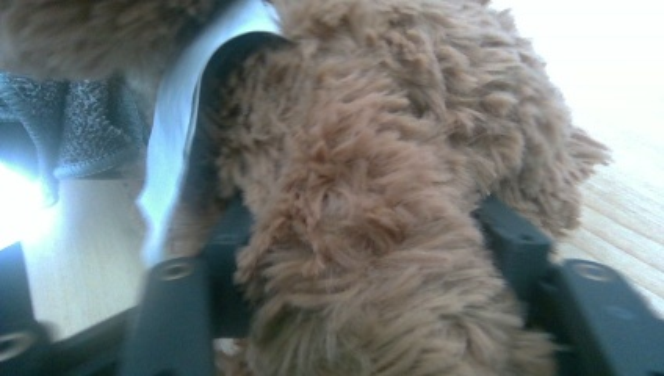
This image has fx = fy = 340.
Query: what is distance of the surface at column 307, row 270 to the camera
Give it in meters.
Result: The camera is 0.070 meters from the surface at column 307, row 270.
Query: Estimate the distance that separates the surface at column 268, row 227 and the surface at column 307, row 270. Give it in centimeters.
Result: I'd say 1.3 centimeters.
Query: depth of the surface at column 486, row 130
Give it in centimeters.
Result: Close to 8.7 centimeters.
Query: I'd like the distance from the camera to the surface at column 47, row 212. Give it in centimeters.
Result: 21.5 centimeters from the camera.
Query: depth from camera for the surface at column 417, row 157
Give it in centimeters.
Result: 7.9 centimeters or so.
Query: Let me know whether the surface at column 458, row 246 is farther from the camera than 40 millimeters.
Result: yep
